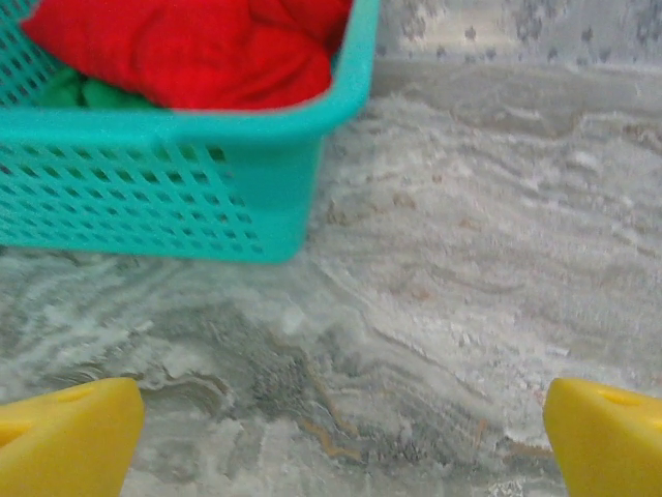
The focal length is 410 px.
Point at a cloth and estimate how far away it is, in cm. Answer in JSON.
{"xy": [187, 54], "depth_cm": 24.8}
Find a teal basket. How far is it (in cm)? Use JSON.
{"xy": [201, 185], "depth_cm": 16.0}
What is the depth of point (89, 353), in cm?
18.9
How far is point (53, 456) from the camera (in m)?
0.068
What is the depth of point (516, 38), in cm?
41.3
